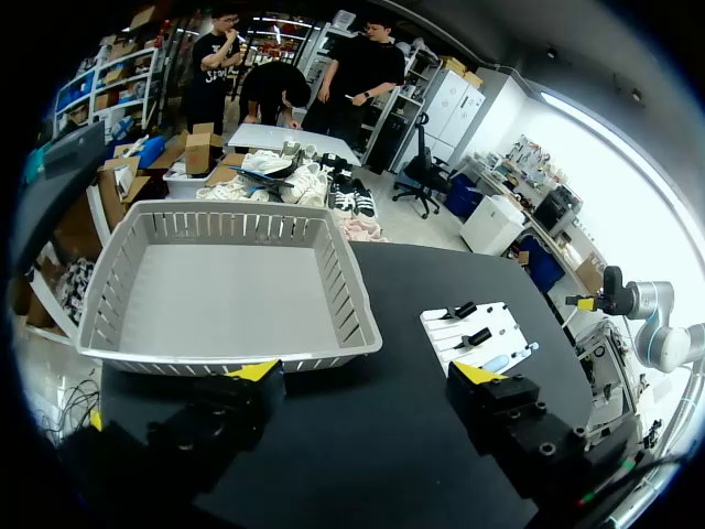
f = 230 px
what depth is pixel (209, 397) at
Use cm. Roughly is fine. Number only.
6
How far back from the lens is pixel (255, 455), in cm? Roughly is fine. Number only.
17
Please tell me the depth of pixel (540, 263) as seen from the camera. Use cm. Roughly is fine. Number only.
225
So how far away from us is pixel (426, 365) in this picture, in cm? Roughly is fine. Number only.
33
